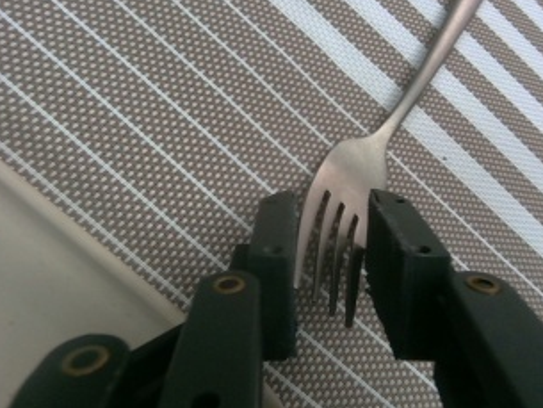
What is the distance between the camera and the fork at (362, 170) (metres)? Approx. 0.105 m.
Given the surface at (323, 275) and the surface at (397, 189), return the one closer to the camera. The surface at (323, 275).
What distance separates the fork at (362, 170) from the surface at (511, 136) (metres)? Approx. 0.080 m.
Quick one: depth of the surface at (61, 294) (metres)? Approx. 0.093 m.
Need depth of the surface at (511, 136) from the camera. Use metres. Approx. 0.143 m.
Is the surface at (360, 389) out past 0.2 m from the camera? No.
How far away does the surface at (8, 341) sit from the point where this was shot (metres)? Approx. 0.089 m.
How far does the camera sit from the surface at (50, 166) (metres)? Approx. 0.101 m.
